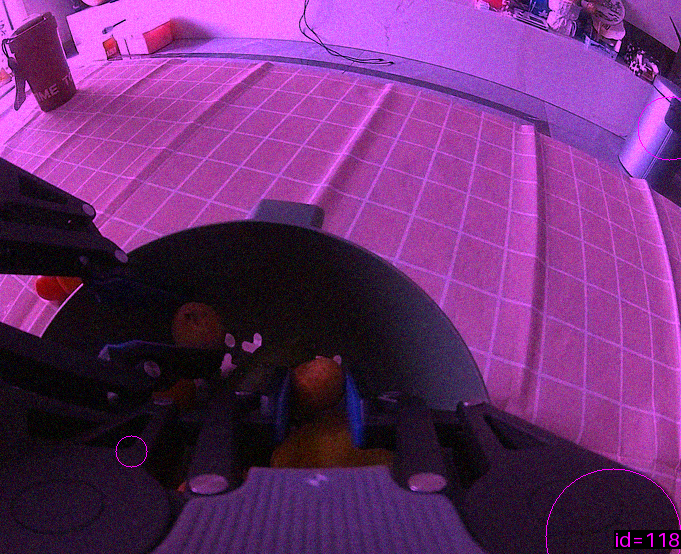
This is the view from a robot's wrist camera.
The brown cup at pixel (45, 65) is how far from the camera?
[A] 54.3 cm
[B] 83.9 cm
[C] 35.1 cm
C
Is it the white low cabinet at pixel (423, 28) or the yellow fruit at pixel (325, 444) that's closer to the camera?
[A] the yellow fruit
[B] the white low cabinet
A
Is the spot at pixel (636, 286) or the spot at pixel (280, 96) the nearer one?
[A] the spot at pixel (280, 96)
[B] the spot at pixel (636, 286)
B
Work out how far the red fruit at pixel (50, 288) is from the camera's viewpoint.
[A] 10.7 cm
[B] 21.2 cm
B
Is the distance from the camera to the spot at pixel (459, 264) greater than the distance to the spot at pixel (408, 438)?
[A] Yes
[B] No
A
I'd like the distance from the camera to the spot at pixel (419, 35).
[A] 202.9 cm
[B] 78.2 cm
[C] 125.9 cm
C
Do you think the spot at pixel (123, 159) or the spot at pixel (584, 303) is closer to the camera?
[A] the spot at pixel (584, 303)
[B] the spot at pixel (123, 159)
A
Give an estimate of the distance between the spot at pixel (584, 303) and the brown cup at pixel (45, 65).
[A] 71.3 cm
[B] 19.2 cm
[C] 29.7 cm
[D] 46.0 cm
A
